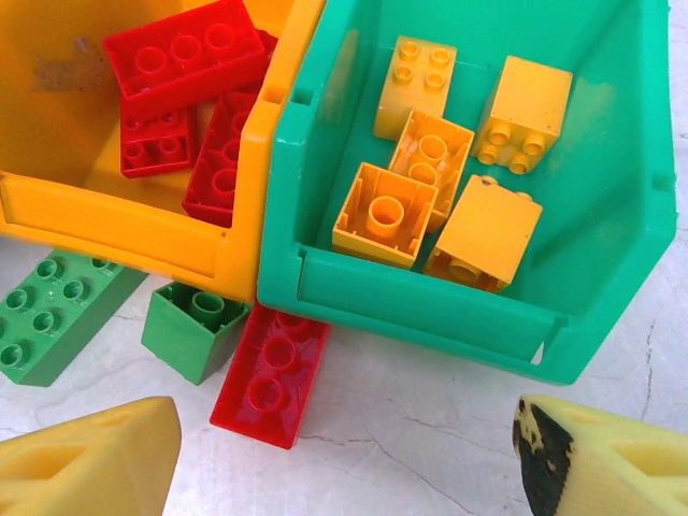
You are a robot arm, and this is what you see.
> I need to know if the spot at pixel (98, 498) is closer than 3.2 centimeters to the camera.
No
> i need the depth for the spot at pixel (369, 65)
22.8 centimeters
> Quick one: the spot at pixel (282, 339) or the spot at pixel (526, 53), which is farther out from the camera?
The spot at pixel (526, 53)
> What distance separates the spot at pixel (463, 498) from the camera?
16.4 centimeters
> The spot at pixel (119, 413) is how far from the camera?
8.1 centimeters
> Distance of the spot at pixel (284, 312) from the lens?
16.0 centimeters
